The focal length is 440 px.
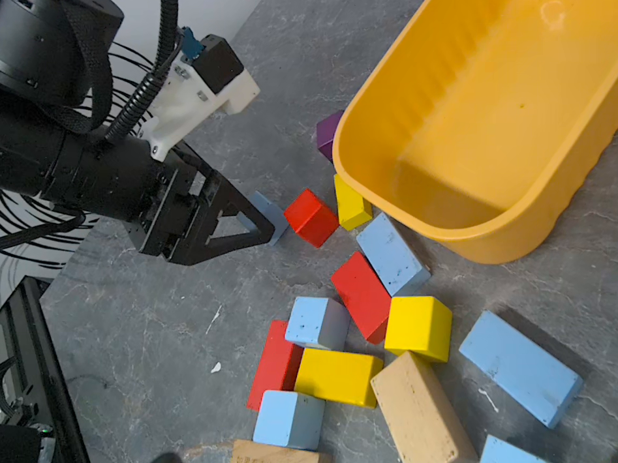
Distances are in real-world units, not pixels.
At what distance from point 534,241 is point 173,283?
36.4 centimetres

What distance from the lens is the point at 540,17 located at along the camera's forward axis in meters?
0.315

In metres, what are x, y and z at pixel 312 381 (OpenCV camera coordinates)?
(0.005, 0.094, 0.301)

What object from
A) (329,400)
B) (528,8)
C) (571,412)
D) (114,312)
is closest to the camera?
(571,412)

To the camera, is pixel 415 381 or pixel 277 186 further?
pixel 277 186

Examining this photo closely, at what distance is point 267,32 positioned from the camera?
60.7 centimetres

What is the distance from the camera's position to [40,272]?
729 mm

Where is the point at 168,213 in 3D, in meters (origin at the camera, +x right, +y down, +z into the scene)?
(-0.090, -0.012, 0.322)

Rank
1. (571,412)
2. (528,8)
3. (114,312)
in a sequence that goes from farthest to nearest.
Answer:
1. (114,312)
2. (528,8)
3. (571,412)

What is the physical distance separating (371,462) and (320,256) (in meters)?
0.153

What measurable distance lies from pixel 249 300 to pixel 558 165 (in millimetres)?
279

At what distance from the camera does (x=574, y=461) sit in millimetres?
195

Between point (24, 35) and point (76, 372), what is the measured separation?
14.44 inches

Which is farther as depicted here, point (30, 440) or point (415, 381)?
point (30, 440)

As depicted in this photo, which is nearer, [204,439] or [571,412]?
[571,412]

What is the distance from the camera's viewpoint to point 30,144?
0.940 feet

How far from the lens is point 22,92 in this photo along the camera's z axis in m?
0.267

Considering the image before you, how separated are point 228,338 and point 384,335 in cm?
15.8

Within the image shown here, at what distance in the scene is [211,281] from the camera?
444 millimetres

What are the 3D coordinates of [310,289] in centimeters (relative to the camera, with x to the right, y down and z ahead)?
(0.4, 4.3, 35.9)

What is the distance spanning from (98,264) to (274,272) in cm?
30.6

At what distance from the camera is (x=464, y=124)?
322 mm

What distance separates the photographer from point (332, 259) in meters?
0.357
